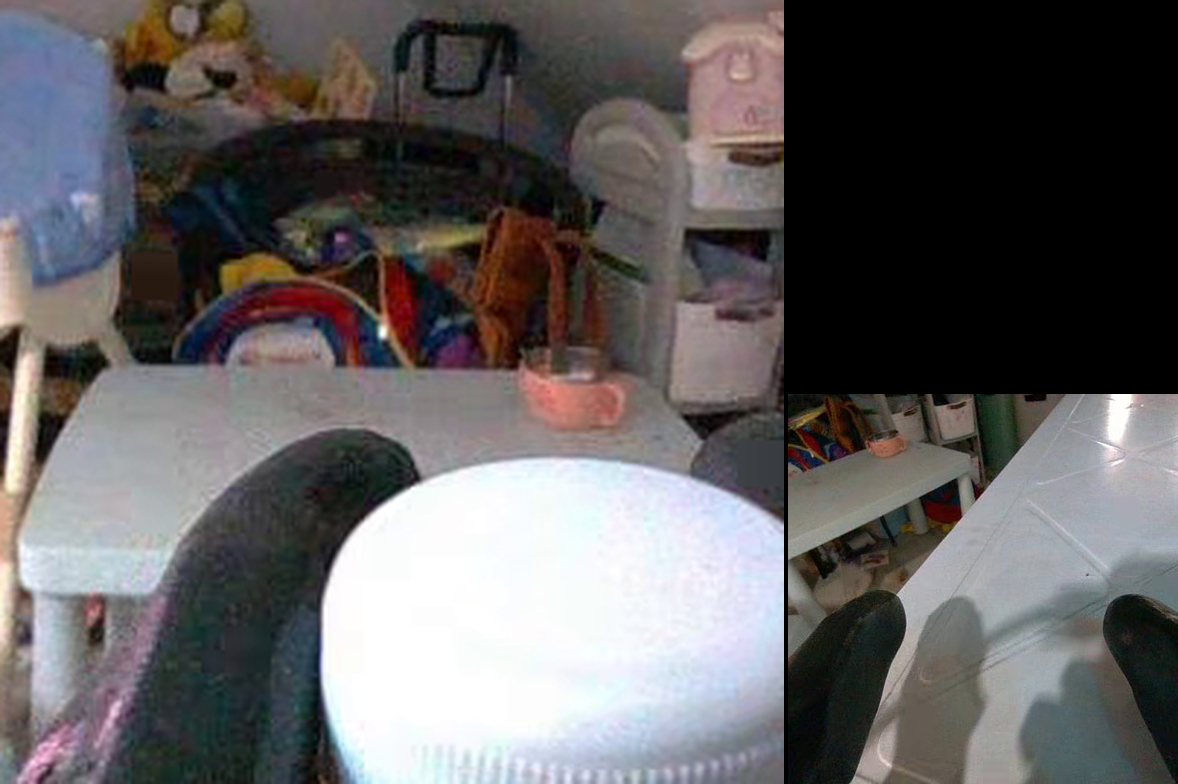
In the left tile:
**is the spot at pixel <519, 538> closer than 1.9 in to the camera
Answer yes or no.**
No

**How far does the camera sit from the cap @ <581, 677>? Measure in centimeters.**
5.7

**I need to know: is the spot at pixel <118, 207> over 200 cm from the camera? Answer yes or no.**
No

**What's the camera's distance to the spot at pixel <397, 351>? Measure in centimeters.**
145.1

